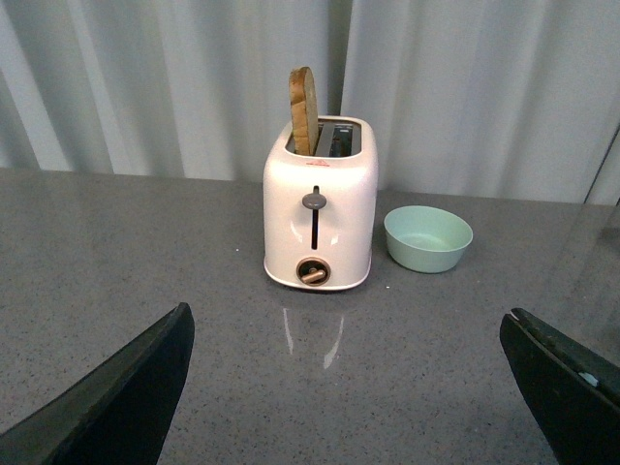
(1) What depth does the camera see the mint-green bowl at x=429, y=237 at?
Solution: Approx. 58.5 cm
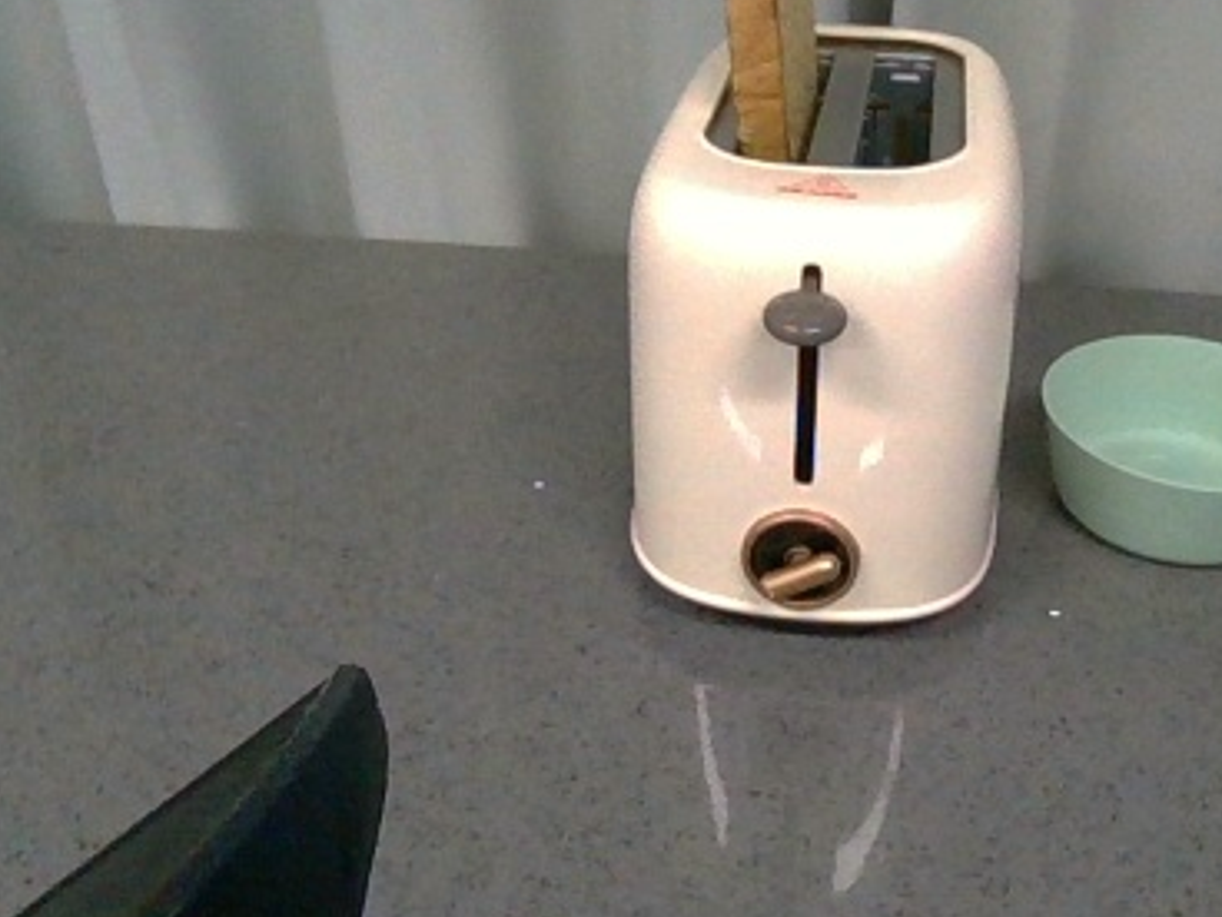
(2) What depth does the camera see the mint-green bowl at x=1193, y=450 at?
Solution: Approx. 58.3 cm
